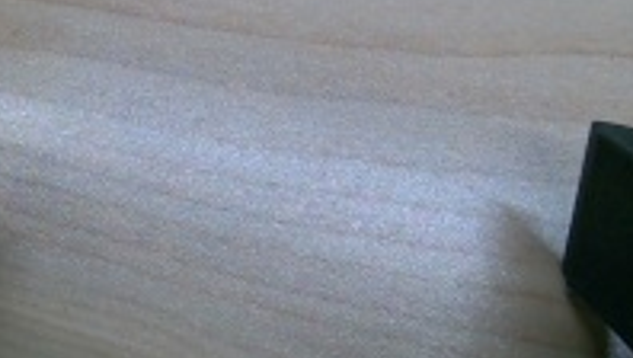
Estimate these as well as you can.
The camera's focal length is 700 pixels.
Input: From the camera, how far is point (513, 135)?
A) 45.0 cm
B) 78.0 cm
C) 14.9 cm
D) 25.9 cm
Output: C
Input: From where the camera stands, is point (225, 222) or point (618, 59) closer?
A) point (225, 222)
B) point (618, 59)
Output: A
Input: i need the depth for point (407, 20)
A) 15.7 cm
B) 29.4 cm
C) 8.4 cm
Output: A
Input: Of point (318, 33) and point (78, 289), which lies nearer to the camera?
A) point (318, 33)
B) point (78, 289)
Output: B
